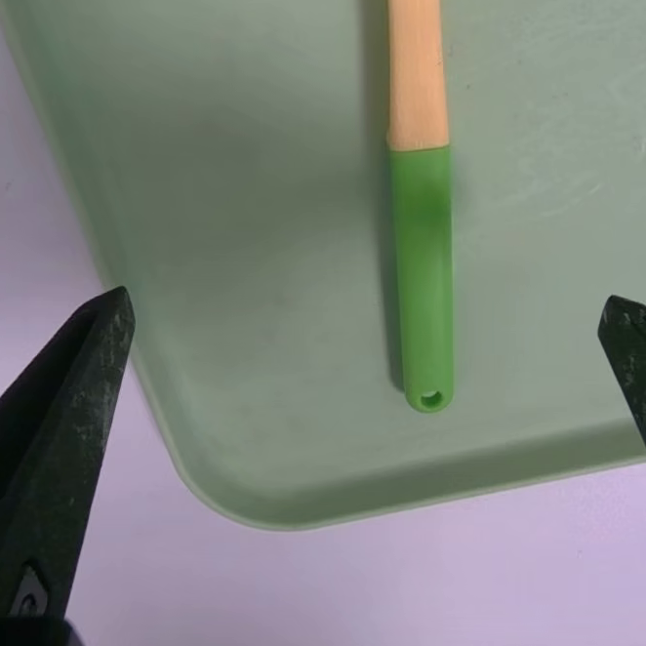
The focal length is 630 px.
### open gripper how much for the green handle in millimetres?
14

